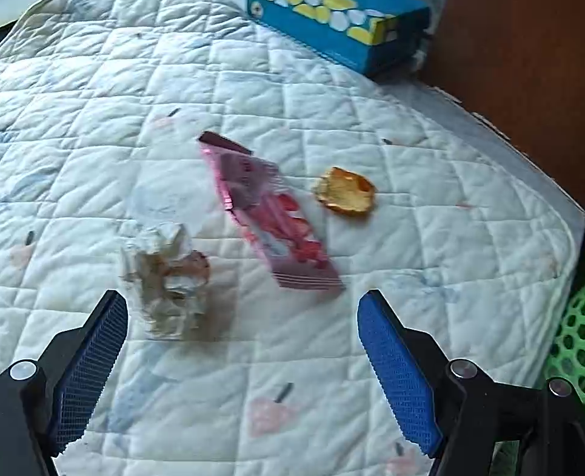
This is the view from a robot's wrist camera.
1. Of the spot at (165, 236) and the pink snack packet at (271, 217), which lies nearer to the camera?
The spot at (165, 236)
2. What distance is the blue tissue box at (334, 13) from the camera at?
0.378 m
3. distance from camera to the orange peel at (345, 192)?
0.299 m
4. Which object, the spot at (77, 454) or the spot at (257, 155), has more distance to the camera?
The spot at (257, 155)
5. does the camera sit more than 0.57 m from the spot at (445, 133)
No
